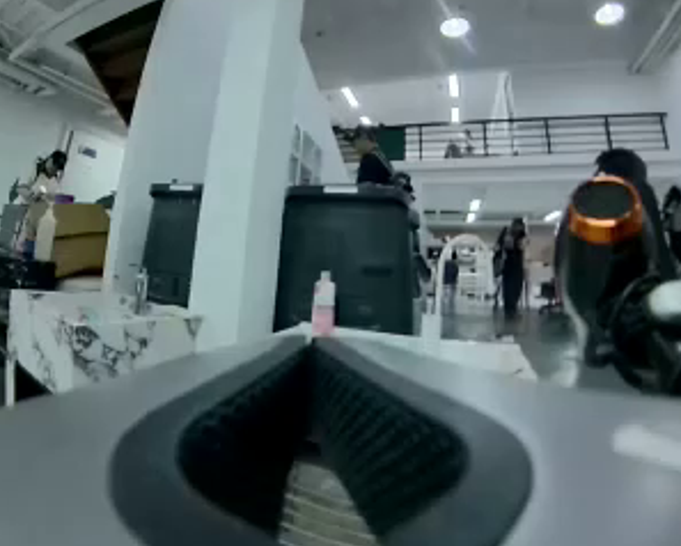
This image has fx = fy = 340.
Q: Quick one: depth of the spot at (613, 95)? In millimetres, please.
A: around 5177 millimetres
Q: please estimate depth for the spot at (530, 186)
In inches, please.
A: around 234.9 inches
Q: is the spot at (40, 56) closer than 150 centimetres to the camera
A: nope
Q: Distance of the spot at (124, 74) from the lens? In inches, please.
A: around 93.6 inches
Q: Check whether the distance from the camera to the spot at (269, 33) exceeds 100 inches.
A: nope
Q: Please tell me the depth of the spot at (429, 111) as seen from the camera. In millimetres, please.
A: around 6187 millimetres
